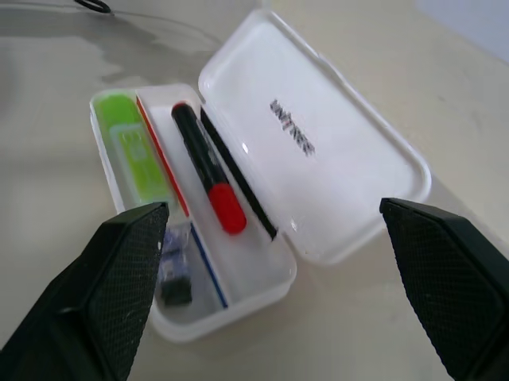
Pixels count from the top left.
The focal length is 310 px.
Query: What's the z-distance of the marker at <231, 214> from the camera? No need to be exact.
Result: The depth is 0.21m.
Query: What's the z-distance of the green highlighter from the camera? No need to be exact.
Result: The depth is 0.23m.
